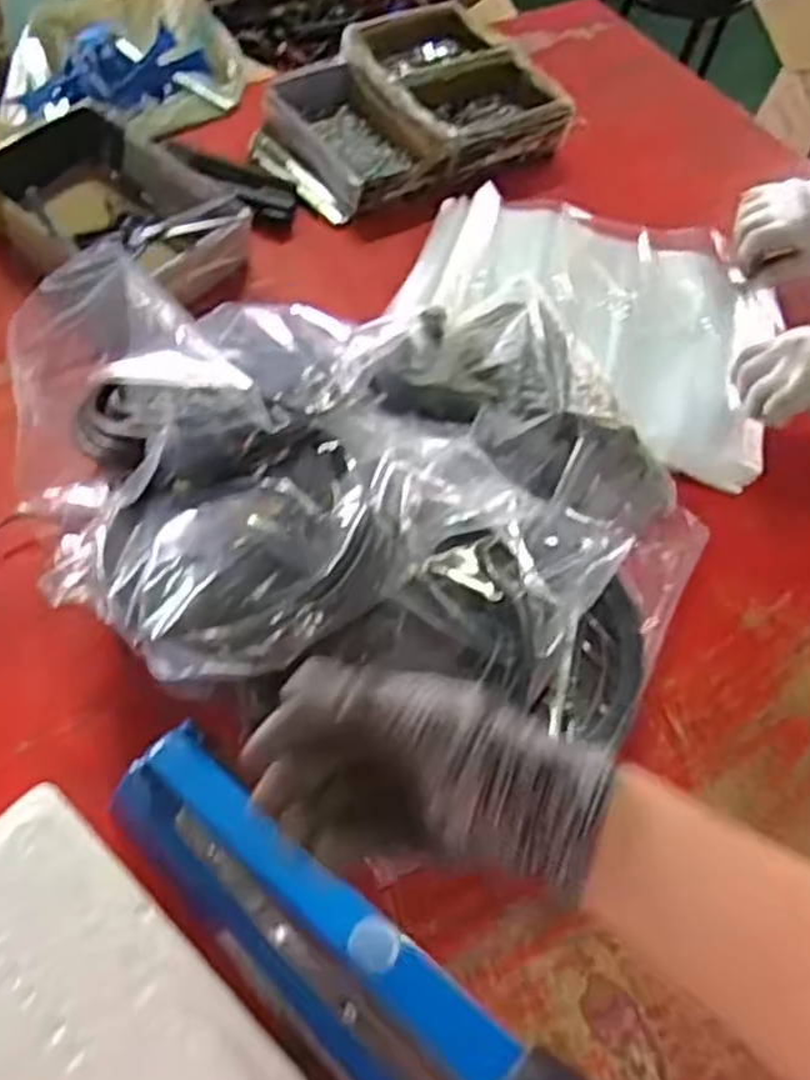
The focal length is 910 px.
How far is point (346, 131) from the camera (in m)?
1.038
